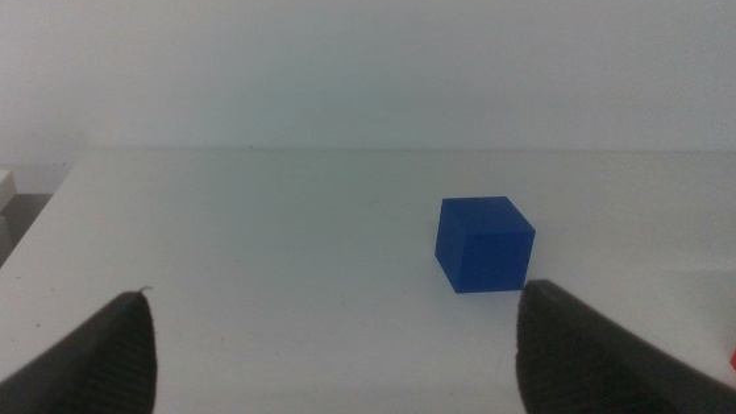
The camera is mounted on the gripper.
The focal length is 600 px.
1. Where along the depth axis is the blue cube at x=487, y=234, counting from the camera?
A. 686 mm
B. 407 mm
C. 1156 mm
B. 407 mm
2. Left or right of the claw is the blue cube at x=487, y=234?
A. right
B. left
A. right
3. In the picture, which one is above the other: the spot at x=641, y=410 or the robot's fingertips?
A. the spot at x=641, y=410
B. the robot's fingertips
B. the robot's fingertips
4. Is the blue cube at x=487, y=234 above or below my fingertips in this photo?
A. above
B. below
A. above
